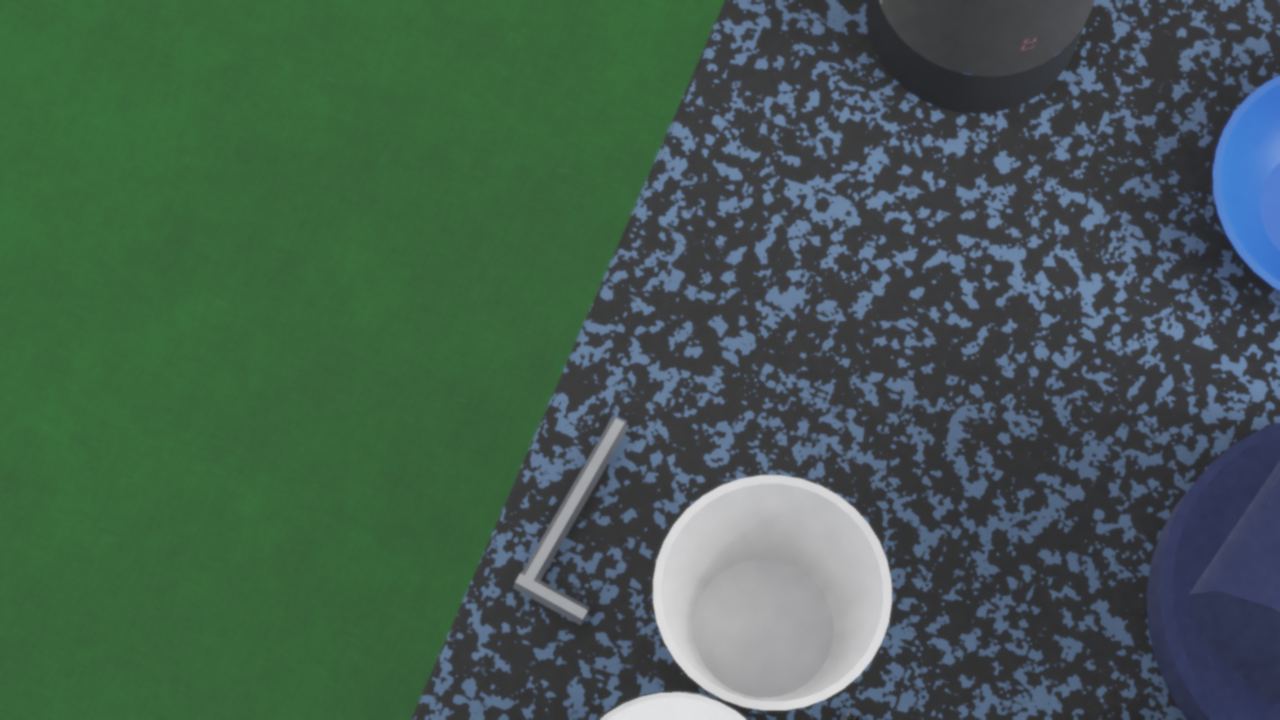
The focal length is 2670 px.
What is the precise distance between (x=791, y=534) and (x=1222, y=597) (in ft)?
0.59

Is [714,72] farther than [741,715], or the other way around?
[714,72]

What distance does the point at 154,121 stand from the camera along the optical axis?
69.49 inches

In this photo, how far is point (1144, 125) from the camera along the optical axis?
1.08m

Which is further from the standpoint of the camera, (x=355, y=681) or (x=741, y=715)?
(x=355, y=681)

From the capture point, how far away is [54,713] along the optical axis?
1.66 metres

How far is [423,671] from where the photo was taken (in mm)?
1664

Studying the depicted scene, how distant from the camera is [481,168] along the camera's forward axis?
1756mm

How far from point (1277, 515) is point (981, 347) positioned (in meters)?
0.19

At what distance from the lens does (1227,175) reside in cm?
105.3

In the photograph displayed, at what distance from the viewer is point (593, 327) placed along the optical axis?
1.06 m

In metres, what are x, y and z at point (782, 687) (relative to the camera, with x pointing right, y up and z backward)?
(0.054, -0.124, -1.015)

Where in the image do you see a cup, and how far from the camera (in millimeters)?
(772, 592), 1025 millimeters

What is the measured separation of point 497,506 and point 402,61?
12.22 inches

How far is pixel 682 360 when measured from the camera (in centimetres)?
105.5

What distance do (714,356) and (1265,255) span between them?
22.1 cm

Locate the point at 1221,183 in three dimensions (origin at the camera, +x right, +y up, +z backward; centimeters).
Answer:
(22.7, 6.9, -104.3)

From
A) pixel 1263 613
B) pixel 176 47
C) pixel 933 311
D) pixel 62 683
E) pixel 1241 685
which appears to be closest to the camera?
pixel 1263 613
